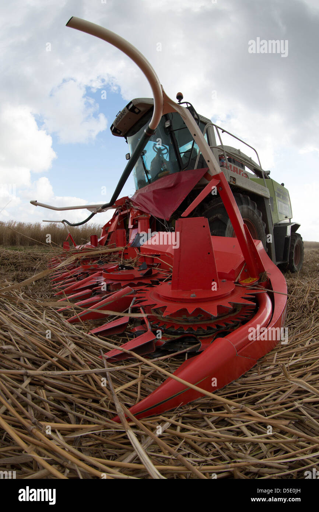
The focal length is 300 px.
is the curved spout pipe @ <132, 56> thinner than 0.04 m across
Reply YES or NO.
NO
